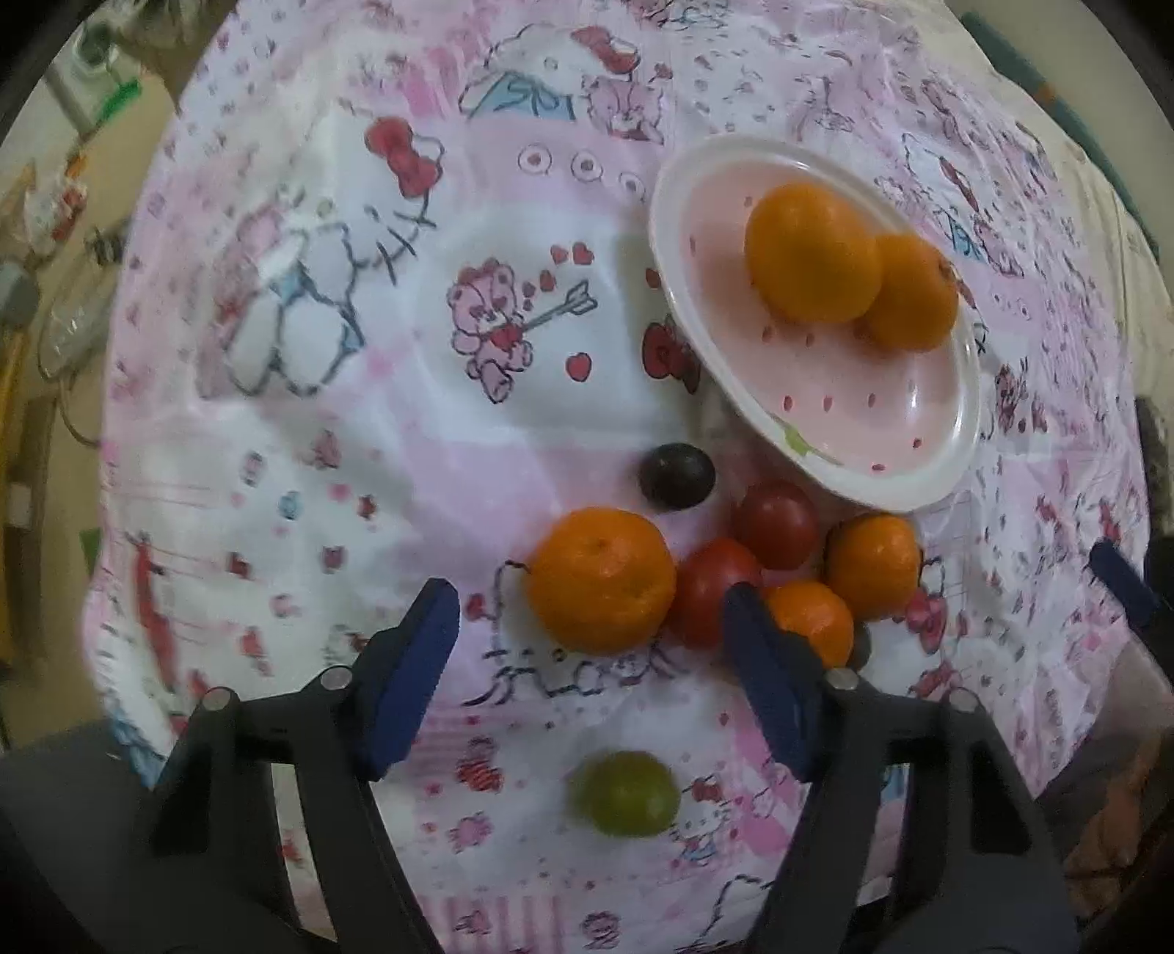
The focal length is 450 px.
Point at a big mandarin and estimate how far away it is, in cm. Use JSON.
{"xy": [602, 579], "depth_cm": 11.8}
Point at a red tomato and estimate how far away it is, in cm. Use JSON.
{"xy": [712, 587], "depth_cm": 13.5}
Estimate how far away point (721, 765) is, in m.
0.14
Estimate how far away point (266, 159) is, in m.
0.13
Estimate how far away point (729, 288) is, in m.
0.17
